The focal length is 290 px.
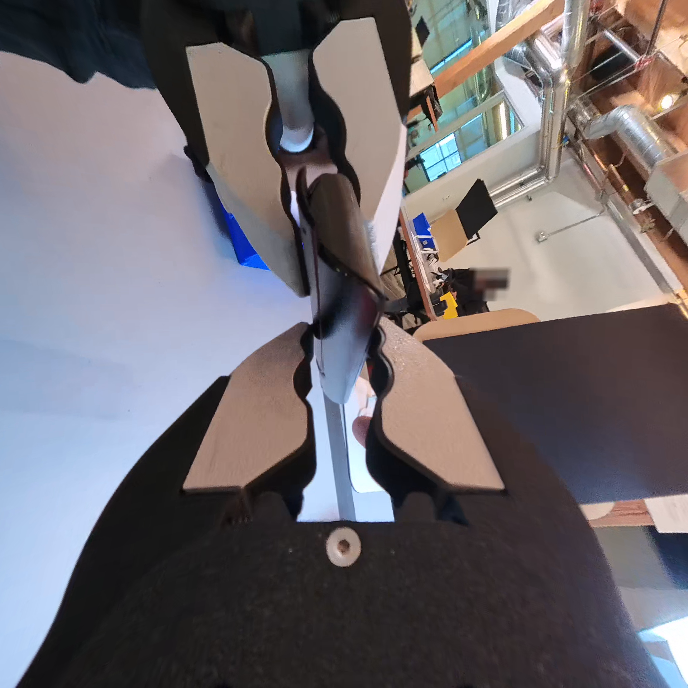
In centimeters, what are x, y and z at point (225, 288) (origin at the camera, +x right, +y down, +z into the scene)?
(-15.8, -7.4, 38.3)

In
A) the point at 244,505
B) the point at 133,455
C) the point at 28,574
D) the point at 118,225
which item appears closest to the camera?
the point at 244,505

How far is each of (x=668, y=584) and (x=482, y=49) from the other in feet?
21.496

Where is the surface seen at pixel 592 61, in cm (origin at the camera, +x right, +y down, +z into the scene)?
(298.7, -339.2, 347.0)

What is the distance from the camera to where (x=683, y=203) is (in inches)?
93.02

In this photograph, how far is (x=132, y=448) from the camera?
23.7 centimetres

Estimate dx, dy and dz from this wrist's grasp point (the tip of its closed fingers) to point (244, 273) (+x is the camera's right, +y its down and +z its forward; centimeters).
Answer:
(-14.6, -9.5, 28.0)

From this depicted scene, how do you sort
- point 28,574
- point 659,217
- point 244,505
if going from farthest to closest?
point 659,217 > point 28,574 > point 244,505

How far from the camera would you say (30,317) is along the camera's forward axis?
210 mm

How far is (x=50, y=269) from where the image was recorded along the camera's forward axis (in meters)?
0.229

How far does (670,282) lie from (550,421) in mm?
4664

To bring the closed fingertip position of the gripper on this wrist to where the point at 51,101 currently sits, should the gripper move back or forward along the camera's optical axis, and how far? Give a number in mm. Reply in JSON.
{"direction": "forward", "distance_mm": 126}

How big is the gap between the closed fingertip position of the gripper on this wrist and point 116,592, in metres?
0.114

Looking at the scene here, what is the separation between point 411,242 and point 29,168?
195.3 centimetres

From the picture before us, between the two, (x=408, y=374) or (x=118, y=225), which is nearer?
(x=408, y=374)

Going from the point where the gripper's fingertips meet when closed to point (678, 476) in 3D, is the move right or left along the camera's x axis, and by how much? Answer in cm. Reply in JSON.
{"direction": "right", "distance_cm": 46.7}

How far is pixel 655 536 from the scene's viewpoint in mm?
3348

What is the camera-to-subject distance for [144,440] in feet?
0.810

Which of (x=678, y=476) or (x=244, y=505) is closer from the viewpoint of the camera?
(x=244, y=505)

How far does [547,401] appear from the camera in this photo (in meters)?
0.465

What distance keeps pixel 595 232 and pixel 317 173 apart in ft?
17.991

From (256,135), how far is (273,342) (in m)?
0.073

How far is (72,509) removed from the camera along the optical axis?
19.7 centimetres

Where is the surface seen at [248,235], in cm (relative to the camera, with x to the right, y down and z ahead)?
(-3.5, -4.0, 10.6)

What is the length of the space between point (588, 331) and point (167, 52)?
0.636 m

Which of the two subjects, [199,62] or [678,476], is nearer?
[199,62]

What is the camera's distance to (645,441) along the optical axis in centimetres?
42.5
